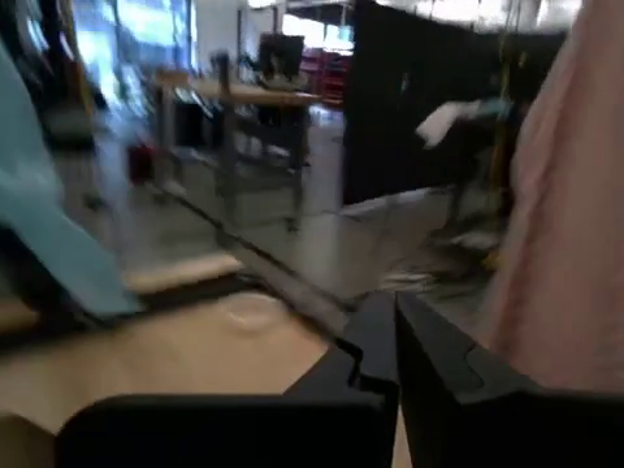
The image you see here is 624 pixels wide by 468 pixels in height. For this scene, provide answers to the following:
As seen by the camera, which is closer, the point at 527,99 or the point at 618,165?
the point at 618,165

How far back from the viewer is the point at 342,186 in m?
3.519

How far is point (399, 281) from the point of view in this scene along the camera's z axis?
256.9 centimetres

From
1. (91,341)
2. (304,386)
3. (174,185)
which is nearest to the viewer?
(304,386)

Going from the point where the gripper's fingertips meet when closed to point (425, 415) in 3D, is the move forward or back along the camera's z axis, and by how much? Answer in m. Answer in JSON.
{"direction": "back", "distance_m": 0.037}

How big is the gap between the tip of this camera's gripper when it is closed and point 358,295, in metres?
2.293

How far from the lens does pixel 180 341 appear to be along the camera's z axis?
727mm

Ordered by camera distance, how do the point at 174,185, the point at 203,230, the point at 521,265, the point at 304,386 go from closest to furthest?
the point at 304,386, the point at 521,265, the point at 203,230, the point at 174,185

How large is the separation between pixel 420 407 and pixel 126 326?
0.764 metres

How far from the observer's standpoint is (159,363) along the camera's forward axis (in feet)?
2.201

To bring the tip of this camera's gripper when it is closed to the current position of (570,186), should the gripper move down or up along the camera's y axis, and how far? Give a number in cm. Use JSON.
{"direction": "up", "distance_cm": 12.9}

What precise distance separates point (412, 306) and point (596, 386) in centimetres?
112.9

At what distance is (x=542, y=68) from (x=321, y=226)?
1847 mm

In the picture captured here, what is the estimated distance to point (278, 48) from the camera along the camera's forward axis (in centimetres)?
381.1

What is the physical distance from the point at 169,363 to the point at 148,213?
8.921 feet

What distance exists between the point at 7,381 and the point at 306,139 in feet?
8.819

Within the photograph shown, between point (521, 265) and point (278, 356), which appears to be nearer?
point (278, 356)

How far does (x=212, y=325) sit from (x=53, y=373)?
244 millimetres

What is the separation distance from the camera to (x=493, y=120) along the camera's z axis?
247.0 centimetres

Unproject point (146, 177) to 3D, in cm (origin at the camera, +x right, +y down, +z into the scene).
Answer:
(-143.6, -49.3, 380.5)

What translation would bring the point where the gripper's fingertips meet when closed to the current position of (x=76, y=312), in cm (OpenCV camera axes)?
(-42.1, 11.5, 64.2)

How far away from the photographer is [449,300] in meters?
2.406

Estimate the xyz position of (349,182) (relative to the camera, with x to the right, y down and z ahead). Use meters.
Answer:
(0.318, -0.430, 3.533)

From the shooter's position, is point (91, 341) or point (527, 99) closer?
point (91, 341)

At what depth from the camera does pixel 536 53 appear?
220.9 centimetres

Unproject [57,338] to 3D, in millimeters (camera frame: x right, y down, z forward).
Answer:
(-404, 167, 703)

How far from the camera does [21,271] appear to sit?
669mm
